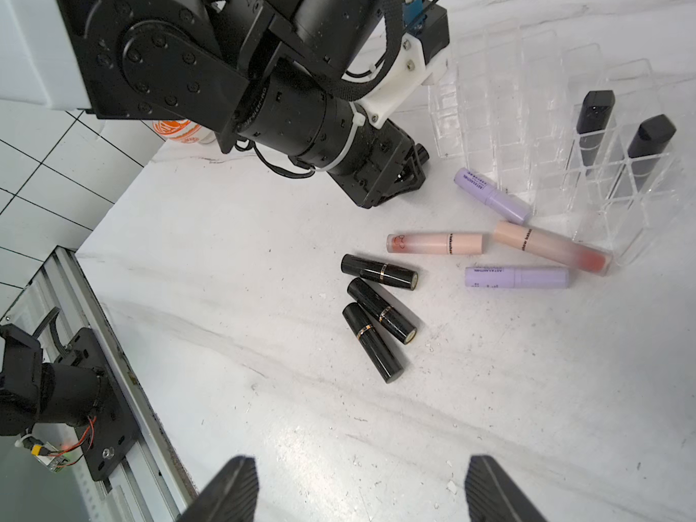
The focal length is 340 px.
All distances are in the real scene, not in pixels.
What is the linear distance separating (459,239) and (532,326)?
97 mm

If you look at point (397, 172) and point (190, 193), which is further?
point (190, 193)

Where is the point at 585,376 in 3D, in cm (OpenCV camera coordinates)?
(18.4, 8.3, 25.4)

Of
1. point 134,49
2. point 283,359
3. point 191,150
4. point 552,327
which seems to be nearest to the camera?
point 134,49

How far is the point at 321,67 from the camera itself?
20.6 cm

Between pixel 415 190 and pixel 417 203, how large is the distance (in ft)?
0.047

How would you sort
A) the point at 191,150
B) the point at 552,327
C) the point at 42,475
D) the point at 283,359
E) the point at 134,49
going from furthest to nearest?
the point at 191,150
the point at 42,475
the point at 283,359
the point at 552,327
the point at 134,49

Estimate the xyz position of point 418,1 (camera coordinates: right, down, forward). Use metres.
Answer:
(0.046, -0.155, 0.227)

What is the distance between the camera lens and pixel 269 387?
359 mm

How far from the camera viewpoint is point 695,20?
0.324 m

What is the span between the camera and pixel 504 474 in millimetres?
80

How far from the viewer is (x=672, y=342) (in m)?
0.240

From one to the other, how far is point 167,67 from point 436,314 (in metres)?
0.261

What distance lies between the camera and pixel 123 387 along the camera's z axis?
1.439 ft

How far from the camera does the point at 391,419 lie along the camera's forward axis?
0.299 metres

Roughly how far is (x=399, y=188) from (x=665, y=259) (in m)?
0.223

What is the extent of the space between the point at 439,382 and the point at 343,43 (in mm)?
249

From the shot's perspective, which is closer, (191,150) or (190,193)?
(190,193)

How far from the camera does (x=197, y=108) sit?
20.1 cm

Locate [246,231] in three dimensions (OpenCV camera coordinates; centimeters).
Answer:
(-13.2, -3.4, 45.7)

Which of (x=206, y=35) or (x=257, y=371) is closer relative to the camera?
(x=206, y=35)

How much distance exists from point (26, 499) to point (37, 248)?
370 millimetres

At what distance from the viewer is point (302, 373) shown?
0.350 meters
